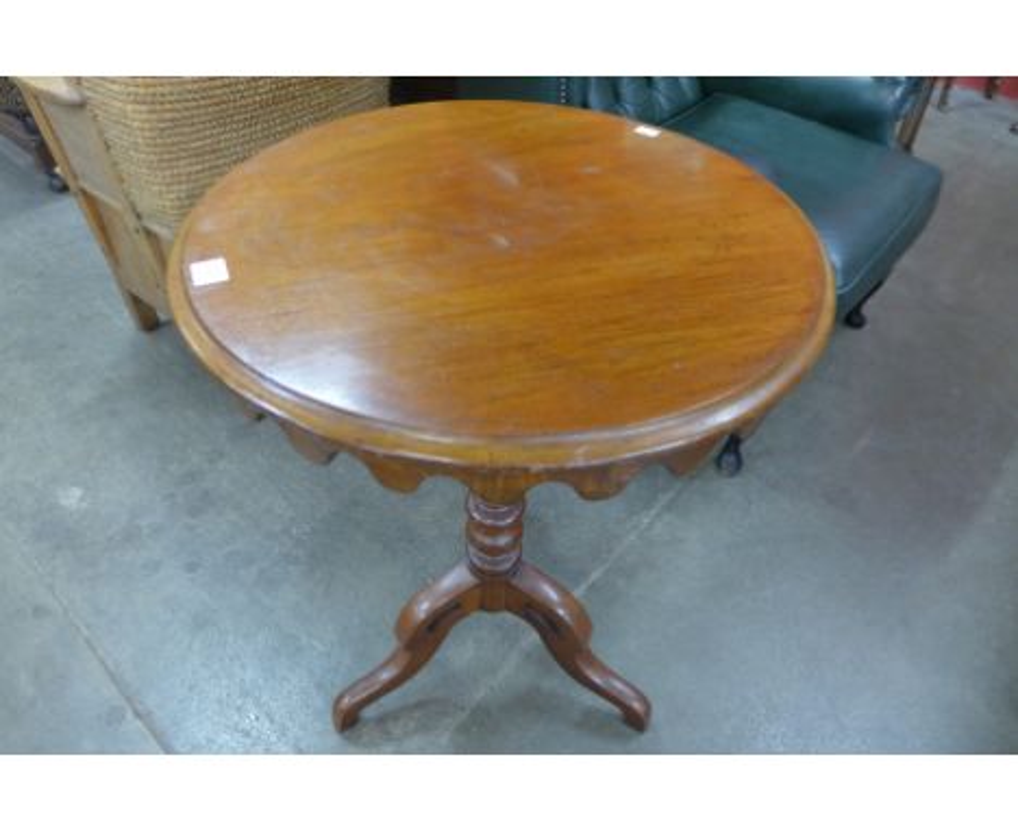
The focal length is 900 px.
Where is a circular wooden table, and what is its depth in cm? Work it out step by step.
Location: (503, 325)
Opposite edges: (170, 299), (823, 344)
Span in the image = √((823 − 170)² + (344 − 299)²) = 655 px
Physical span ≈ 66.1 cm
Distance from the camera = focal length × physical span ÷ span in the image = 900 × 66.1 ÷ 655 = 90.8 cm
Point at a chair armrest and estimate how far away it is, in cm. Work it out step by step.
Location: (834, 101)
Opposite edges: (703, 83), (910, 109)
Span in the image = √((910 − 703)² + (109 − 83)²) = 209 px
Physical span ≈ 37.4 cm
Distance from the camera = focal length × physical span ÷ span in the image = 900 × 37.4 ÷ 209 = 161.1 cm
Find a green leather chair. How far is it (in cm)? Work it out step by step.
Location: (788, 151)
Opposite edges: (457, 81), (932, 207)
Span in the image = √((932 − 457)² + (207 − 81)²) = 491 px
Physical span ≈ 84.3 cm
Distance from the camera = focal length × physical span ÷ span in the image = 900 × 84.3 ÷ 491 = 154.5 cm
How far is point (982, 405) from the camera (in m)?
1.680
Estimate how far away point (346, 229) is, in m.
0.962
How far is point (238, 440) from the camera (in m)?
1.554
